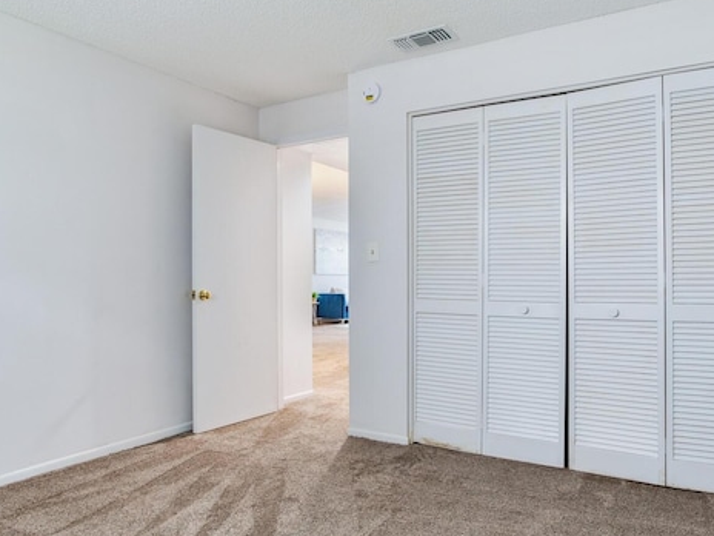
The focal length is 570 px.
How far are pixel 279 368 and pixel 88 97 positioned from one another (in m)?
2.26

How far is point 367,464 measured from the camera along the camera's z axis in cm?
306

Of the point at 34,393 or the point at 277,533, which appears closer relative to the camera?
the point at 277,533

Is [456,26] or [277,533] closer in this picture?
[277,533]

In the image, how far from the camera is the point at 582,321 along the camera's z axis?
9.65ft

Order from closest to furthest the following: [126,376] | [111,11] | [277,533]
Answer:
[277,533], [111,11], [126,376]

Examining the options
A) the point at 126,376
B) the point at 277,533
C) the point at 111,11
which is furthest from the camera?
the point at 126,376

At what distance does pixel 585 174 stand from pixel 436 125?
917 millimetres

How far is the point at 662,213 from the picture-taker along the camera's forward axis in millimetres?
2733

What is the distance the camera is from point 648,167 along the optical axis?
9.07 ft

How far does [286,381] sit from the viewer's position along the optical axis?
4.56 m

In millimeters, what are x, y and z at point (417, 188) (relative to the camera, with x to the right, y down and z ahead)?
(368, -479, 3458)

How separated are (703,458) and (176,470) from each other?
2.57m

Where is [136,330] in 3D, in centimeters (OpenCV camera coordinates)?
(-134, 38, 347)

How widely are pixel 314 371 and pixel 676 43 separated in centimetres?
436

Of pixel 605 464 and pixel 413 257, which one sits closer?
pixel 605 464

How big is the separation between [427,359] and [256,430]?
1.23m

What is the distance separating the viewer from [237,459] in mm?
3124

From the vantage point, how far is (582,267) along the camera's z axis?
2942 millimetres

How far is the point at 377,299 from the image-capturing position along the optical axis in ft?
11.6

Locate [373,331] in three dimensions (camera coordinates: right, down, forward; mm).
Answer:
(101, 398, 3555)

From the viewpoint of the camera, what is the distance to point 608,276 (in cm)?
287

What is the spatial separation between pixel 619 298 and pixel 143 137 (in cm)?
288
